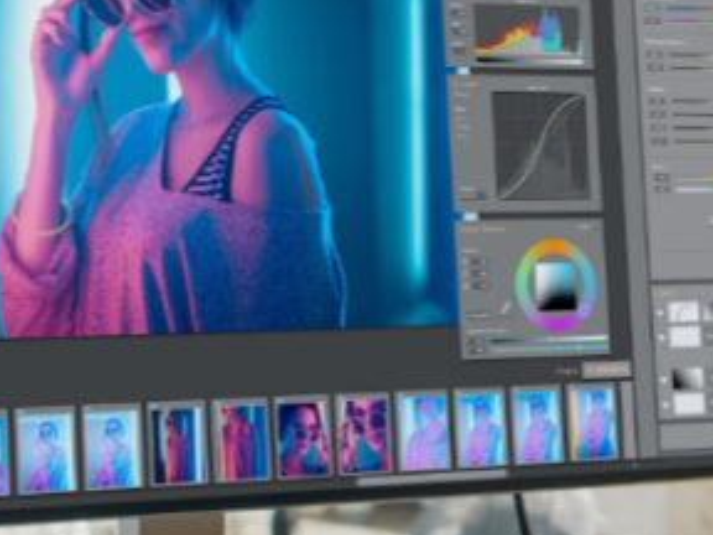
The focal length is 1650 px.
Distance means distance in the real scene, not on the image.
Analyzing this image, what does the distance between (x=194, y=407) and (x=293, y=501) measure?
8 cm

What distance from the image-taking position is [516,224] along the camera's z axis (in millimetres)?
1005

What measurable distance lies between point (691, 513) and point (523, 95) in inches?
125

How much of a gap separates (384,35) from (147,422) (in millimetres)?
269

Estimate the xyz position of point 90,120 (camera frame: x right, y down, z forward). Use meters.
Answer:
(-0.15, -0.08, 0.92)

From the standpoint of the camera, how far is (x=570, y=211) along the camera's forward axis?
40.0 inches

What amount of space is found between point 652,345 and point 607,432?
0.21 ft

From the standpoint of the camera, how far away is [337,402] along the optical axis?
964 mm

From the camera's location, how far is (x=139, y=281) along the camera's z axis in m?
0.93

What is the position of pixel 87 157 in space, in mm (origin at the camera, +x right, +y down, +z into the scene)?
(-149, -61, 919)

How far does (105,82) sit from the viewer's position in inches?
36.4

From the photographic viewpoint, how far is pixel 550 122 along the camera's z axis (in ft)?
3.33

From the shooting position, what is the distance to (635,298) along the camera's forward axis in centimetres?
103

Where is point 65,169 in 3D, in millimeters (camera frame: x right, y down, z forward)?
(-161, -54, 913)

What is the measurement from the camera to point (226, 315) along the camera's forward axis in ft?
3.10

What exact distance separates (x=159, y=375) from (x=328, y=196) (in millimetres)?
144

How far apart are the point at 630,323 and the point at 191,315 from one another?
28 centimetres

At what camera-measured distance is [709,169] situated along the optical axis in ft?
3.45
